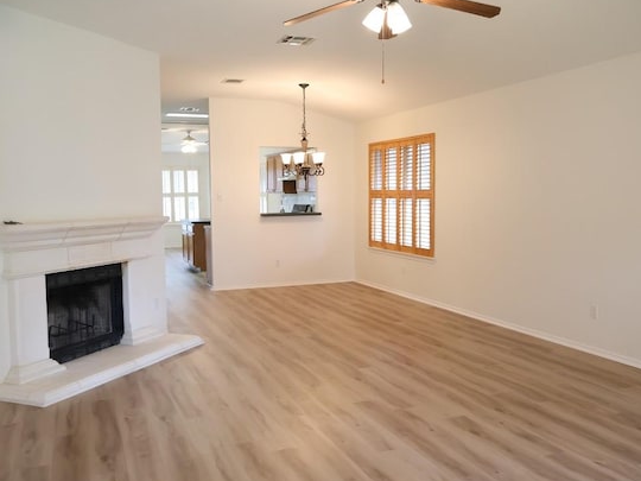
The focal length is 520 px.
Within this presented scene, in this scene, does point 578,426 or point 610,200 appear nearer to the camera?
point 578,426

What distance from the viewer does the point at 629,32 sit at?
388 cm

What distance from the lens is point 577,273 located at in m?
4.81

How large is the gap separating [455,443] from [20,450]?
2.46 meters

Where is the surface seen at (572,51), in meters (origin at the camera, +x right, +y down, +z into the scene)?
(2.10, -1.57, 4.35)

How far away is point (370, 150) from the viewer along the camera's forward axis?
318 inches

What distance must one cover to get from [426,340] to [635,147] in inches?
97.7

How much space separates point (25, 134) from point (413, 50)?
10.9 feet

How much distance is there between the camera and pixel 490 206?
581cm

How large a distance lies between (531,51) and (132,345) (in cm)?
438

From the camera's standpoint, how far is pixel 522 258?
5405mm

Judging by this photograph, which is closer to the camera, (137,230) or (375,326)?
(137,230)

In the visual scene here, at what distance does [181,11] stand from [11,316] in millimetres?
2581

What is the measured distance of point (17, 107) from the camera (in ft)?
12.7

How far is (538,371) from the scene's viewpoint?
13.8ft

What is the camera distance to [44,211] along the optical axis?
13.3ft

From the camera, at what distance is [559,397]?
12.1 ft

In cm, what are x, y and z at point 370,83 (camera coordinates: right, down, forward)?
(59, -184, 613)

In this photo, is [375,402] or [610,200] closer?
[375,402]

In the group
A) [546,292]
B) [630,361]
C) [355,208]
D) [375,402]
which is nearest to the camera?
[375,402]

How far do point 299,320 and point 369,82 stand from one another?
287 cm

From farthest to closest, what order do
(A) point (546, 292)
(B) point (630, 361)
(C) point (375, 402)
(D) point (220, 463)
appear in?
1. (A) point (546, 292)
2. (B) point (630, 361)
3. (C) point (375, 402)
4. (D) point (220, 463)

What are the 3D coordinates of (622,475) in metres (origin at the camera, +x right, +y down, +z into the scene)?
(1.53, 1.19, 2.65)
